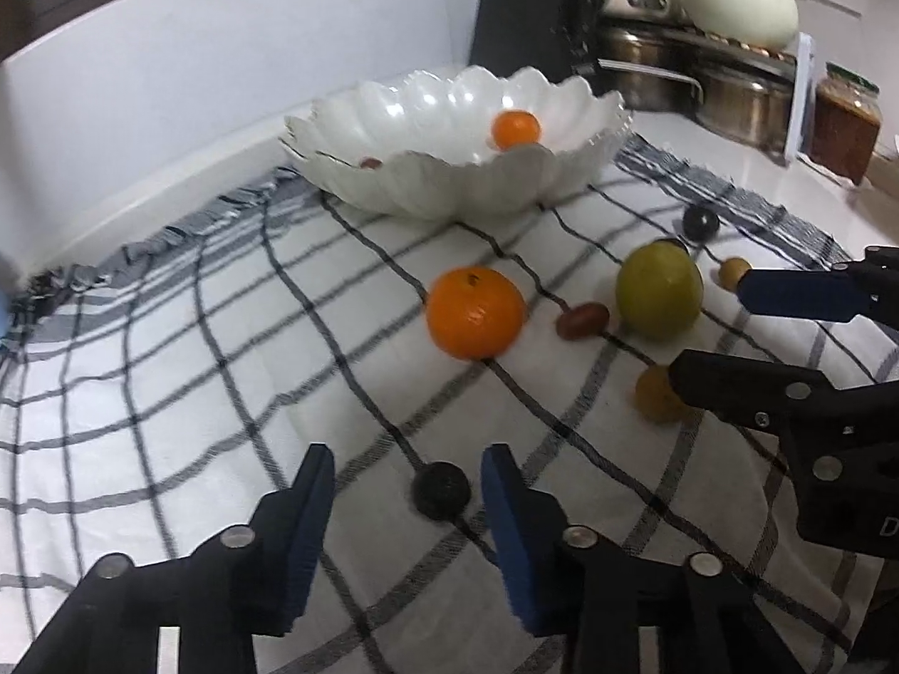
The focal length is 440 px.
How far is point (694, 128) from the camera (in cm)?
42.0
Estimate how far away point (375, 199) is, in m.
0.270
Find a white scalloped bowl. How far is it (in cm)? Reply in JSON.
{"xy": [426, 127], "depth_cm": 41.2}
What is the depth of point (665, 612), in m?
0.058
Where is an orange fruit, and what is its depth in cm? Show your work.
Position in the image: (474, 310)
Edge pixels: (430, 291), (517, 335)
Span in the image = sqrt((517 - 430)^2 + (335 - 291)^2) = 97 px
True span: about 4.4 cm
Distance = focal length * true span / span in the image = 440 * 4.4 / 97 = 20.0 cm
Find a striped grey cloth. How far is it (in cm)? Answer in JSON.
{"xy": [169, 385], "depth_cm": 22.6}
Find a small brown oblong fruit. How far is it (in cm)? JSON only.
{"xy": [588, 320], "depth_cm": 20.1}
